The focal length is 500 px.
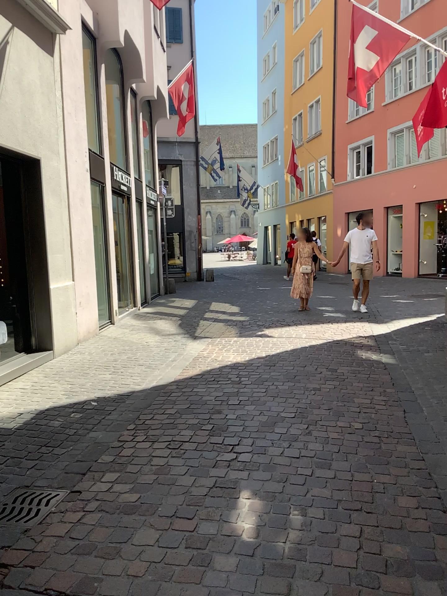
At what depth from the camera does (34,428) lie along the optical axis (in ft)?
12.2

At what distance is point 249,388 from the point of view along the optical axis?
4539 mm

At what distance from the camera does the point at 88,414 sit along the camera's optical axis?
158 inches

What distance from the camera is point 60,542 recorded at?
2.31m

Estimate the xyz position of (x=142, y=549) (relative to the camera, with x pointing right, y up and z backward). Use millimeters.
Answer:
(-367, -1127, -2211)

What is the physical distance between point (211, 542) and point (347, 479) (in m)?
0.95

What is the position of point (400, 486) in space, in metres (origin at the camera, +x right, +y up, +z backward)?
(0.97, -1.05, -2.74)

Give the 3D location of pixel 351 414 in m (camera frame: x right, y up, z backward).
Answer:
(0.98, -0.91, -3.84)

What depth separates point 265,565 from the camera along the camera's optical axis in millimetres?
2078

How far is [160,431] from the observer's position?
3623mm

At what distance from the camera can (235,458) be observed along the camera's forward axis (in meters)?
3.10

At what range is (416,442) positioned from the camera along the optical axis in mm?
3338

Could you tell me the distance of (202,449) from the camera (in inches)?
129

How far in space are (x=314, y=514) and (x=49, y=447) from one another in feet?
6.27

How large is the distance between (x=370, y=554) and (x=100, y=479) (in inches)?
61.4
